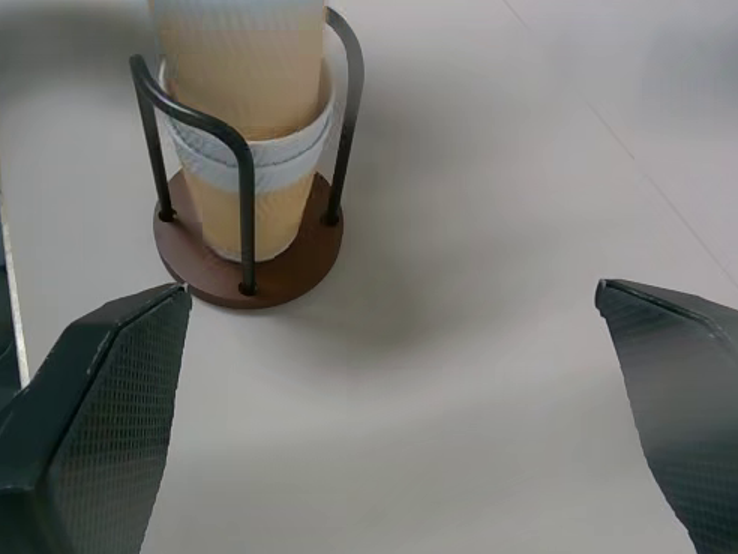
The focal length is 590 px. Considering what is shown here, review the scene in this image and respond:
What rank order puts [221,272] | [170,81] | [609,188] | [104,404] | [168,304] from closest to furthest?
1. [104,404]
2. [168,304]
3. [170,81]
4. [221,272]
5. [609,188]

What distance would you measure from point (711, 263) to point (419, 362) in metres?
0.200

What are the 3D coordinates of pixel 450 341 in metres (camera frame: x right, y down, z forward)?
(0.042, 0.033, 0.310)

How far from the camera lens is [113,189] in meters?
0.322

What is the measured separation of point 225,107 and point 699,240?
0.308m

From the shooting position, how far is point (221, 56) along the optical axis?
0.190 metres

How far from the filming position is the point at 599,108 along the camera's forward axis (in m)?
0.420

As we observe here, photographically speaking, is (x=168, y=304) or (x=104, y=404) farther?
(x=168, y=304)

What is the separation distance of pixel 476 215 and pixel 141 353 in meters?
0.297

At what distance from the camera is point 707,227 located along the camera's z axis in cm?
38.1

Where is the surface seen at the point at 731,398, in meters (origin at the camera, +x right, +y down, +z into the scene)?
(0.043, 0.014, 0.073)

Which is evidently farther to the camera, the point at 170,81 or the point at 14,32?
the point at 14,32

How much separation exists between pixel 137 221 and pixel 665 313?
0.286m

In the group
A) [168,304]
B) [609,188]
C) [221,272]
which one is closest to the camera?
[168,304]

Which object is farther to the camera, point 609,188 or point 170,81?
point 609,188

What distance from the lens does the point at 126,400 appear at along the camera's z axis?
0.074 meters

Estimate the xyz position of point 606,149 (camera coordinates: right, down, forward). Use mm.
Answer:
(160, -86, 401)

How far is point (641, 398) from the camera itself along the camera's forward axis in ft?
0.299

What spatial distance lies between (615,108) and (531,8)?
0.374 feet

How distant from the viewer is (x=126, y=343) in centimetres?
7.4

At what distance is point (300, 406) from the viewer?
0.282 meters

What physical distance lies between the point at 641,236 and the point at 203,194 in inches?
10.47

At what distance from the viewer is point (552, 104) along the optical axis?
41.6cm
